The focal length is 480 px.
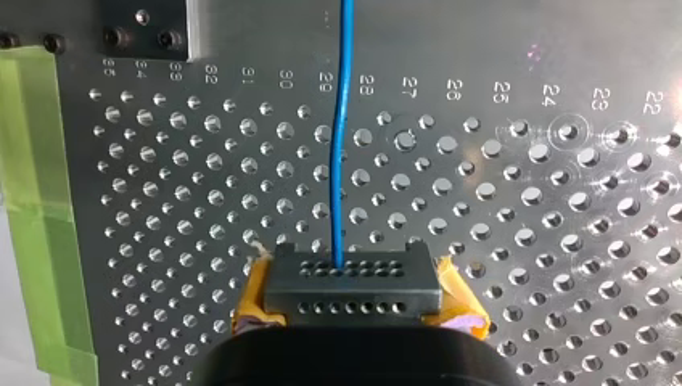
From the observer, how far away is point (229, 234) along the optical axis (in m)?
0.269

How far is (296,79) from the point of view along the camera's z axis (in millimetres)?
234

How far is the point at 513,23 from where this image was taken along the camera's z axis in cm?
20.3

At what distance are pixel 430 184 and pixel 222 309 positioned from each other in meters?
0.143

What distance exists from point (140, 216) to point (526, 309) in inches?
8.49

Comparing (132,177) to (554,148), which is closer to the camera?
(554,148)

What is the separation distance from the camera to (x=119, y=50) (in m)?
0.247

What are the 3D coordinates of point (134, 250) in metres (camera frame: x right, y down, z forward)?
(-0.124, 0.026, 0.289)

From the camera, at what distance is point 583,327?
0.234 metres

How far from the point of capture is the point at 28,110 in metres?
0.279

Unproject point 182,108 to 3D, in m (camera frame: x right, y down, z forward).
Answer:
(-0.084, -0.051, 0.254)

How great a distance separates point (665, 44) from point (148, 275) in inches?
11.19

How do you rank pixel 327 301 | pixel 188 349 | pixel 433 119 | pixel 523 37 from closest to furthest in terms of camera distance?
1. pixel 327 301
2. pixel 523 37
3. pixel 433 119
4. pixel 188 349

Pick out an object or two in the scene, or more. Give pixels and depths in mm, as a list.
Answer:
- table (521, 161): 218 mm

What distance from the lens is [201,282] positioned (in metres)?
0.283

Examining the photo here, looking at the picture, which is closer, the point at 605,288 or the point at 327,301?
the point at 327,301

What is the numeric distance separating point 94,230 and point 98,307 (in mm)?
53

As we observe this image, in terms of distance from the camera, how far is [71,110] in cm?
27.1
